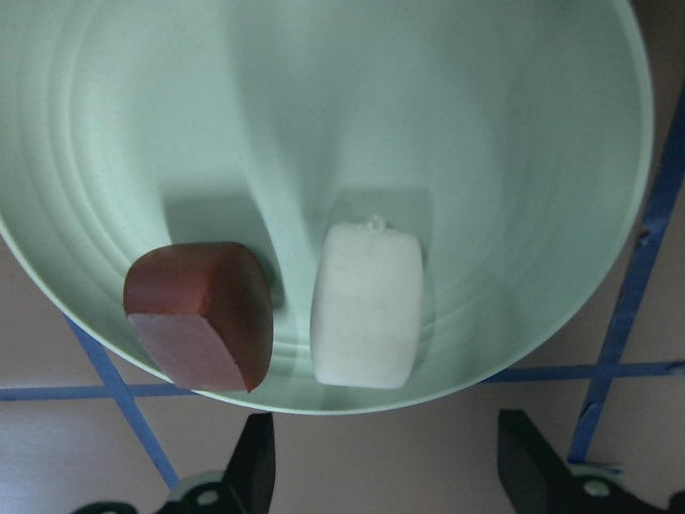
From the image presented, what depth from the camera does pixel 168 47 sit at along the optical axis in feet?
0.473

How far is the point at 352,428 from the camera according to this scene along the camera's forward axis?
26.6cm

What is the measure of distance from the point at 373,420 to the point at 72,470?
0.191 m

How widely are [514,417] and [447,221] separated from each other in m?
0.069

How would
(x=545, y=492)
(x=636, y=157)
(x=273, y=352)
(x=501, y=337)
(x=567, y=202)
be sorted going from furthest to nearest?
(x=273, y=352), (x=501, y=337), (x=567, y=202), (x=636, y=157), (x=545, y=492)

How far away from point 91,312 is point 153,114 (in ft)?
0.257

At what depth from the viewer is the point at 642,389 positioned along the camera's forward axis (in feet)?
0.784

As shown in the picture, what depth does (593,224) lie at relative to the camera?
159mm

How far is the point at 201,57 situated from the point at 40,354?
6.83 inches

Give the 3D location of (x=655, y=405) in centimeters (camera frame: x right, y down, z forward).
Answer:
(15.4, 7.3, 24.6)

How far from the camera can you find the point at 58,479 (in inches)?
12.21

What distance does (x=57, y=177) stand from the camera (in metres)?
0.162

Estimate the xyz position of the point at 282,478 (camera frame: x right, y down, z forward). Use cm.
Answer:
(-3.8, 13.2, 30.0)

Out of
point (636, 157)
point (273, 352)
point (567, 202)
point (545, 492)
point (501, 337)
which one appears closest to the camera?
point (545, 492)

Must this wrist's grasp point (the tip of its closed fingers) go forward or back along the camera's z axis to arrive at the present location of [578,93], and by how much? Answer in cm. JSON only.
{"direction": "back", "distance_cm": 2.0}

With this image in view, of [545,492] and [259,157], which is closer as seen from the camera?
[545,492]

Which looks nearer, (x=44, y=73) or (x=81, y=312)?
(x=44, y=73)

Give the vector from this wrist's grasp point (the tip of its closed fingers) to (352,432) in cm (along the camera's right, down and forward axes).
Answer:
(-0.8, 3.6, 10.8)

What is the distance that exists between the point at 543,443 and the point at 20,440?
28.9cm

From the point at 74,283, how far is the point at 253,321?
0.218ft

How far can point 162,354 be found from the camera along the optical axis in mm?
167

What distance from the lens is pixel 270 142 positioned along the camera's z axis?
0.162 meters

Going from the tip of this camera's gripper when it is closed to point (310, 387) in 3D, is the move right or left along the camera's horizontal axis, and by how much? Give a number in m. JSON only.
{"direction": "left", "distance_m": 0.027}

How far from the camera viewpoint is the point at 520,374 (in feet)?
0.773

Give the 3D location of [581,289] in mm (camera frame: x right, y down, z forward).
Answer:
(80, 10, 168)

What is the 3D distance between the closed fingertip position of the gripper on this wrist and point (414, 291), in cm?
4.8
